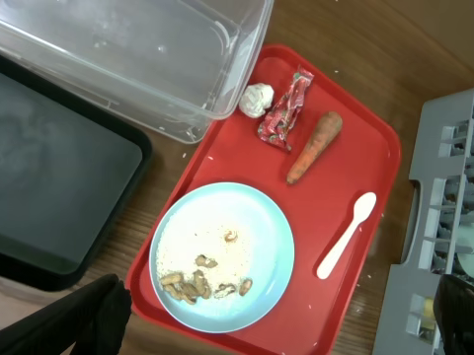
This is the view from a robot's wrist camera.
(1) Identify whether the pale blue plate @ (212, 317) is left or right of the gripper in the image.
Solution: left
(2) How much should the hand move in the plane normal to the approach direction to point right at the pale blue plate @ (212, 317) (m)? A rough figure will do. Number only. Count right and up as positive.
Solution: (-0.09, -0.26)
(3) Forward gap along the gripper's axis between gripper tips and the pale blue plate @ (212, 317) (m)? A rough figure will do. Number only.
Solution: 0.21
